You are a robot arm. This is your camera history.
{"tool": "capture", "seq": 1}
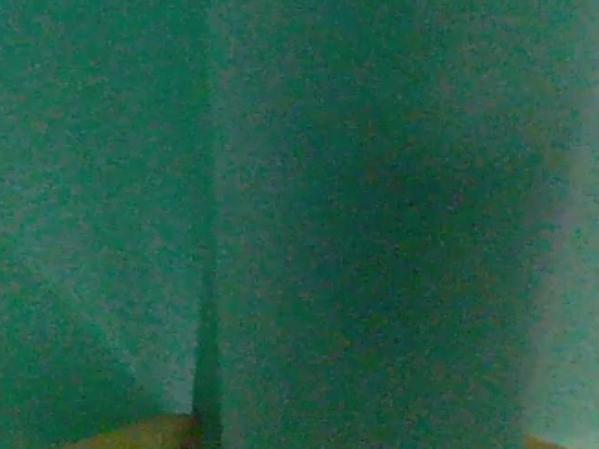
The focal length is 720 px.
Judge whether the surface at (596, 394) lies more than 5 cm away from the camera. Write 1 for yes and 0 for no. 1
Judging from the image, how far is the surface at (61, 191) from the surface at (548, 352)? 6.4 cm
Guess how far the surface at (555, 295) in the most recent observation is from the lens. 9.0 cm
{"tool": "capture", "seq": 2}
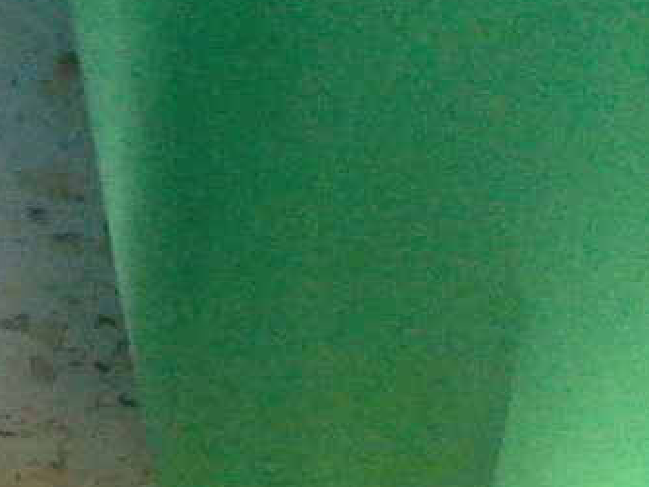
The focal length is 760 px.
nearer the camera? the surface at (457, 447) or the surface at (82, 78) the surface at (82, 78)
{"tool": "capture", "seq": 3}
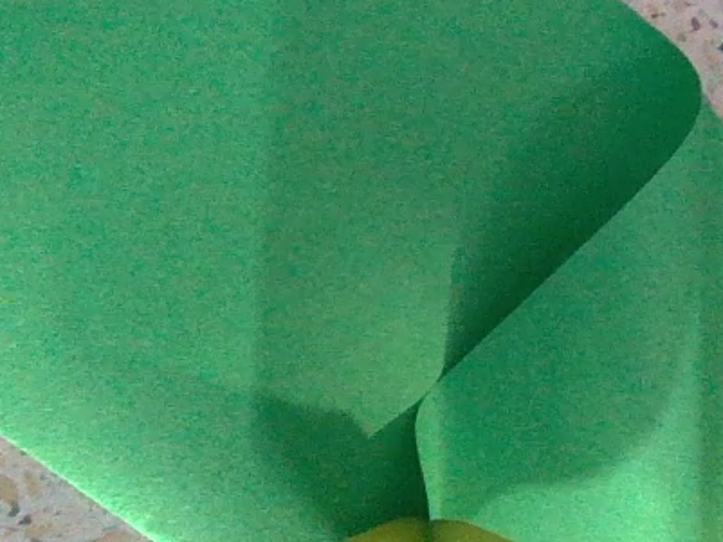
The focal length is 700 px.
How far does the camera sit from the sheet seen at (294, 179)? 9.0 cm
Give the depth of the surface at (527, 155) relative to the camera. 9.6 cm
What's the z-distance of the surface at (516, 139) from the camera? 9.5 cm
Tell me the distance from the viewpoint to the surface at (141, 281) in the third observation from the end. 8.8 cm
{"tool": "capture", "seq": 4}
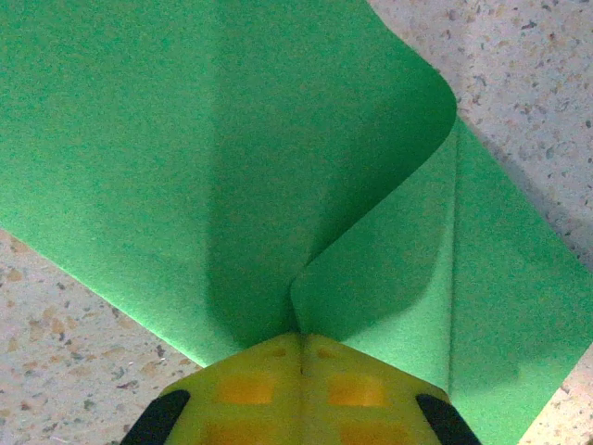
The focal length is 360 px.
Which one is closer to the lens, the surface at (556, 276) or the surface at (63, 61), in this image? the surface at (63, 61)
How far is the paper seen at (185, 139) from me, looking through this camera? 8.2 cm
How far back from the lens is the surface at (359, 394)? 7.2 cm
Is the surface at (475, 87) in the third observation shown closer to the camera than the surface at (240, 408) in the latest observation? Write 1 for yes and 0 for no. 0
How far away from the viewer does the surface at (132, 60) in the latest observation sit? 7.7 cm
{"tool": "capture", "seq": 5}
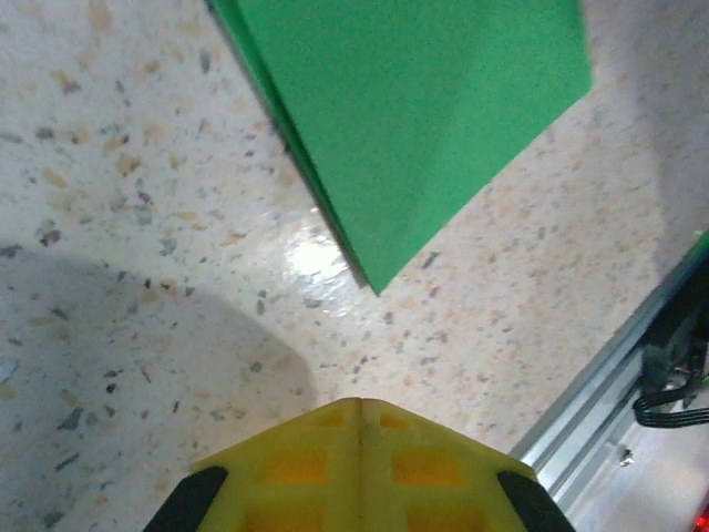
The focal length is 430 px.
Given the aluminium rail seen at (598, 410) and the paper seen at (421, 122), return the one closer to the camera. the paper
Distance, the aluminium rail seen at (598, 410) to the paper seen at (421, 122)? 18.2 cm
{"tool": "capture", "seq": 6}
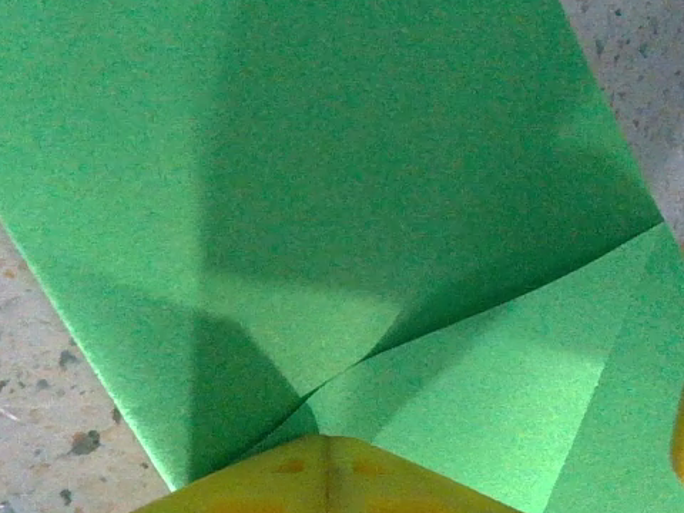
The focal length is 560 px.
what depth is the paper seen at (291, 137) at 8.0 cm
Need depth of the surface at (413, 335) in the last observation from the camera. 9.7 cm
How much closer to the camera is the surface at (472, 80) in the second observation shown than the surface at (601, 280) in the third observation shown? 2.6 cm
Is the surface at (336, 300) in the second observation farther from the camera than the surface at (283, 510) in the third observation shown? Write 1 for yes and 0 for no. 0
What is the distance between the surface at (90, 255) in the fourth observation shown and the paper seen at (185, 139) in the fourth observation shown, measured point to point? 3.3 cm
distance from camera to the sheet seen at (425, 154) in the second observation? 7.1 cm
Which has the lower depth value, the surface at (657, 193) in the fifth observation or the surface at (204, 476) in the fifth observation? the surface at (204, 476) in the fifth observation
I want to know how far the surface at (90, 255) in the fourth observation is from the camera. 7.8 cm
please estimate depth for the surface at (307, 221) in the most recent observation 8.3 cm
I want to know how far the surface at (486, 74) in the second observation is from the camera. 7.1 cm
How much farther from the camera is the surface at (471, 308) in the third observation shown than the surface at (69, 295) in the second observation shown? 2.7 cm
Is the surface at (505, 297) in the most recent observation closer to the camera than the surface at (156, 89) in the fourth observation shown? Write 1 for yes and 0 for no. 0
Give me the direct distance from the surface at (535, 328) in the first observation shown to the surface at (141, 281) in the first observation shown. 5.0 cm
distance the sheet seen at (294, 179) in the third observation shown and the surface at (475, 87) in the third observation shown 2.7 cm
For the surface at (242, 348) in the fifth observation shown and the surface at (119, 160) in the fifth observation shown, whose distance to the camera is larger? the surface at (242, 348) in the fifth observation shown
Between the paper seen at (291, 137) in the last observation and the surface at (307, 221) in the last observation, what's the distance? 1.3 cm
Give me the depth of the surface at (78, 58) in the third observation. 8.5 cm
